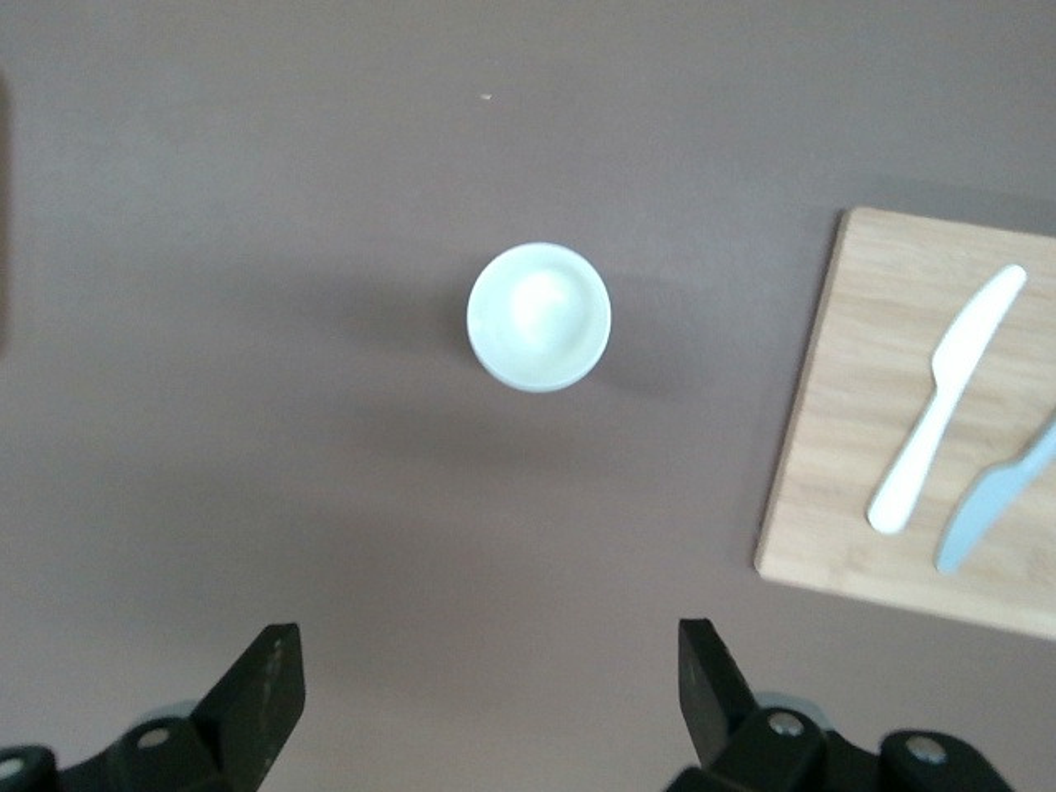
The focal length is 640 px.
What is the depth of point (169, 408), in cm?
45.1
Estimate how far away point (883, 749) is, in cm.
9.7
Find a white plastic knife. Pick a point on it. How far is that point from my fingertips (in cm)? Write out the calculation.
Where the fingertips would meet: at (489, 631), depth: about 16.4 cm
White plastic knife: at (966, 339), depth: about 36.6 cm
Forward = object depth - fingertip depth = 36.6 - 16.4 = 20.2 cm
Right of the fingertips: about 26.2 cm
Down from the fingertips: about -9.4 cm
Straight-line distance = sqrt(forward^2 + right^2 + down^2) = sqrt(20.2^2 + 26.2^2 + (-9.4)^2) = 34.4 cm
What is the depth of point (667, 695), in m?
0.44
